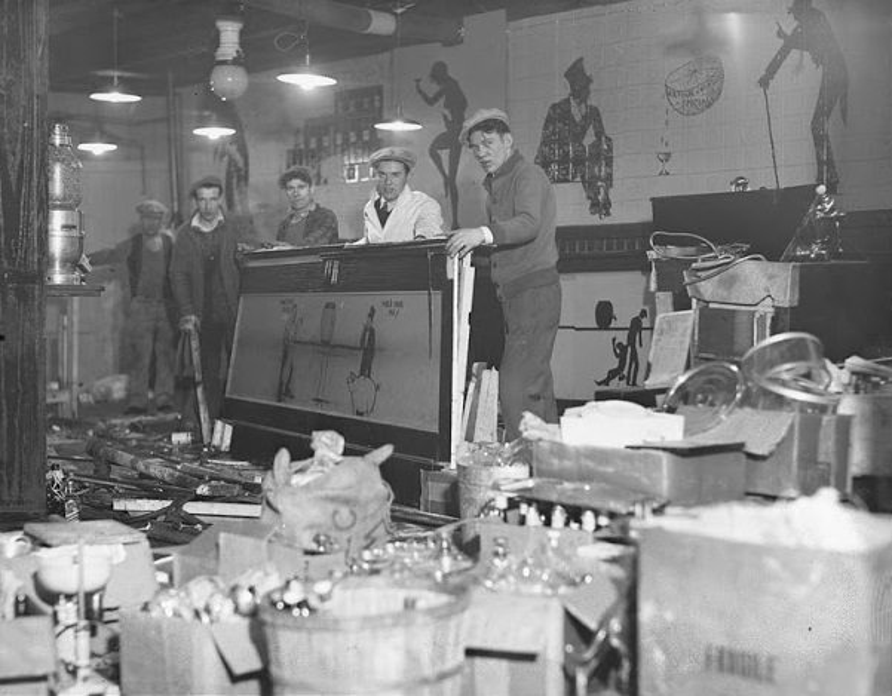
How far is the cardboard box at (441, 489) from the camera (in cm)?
825.0
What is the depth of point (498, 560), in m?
4.809
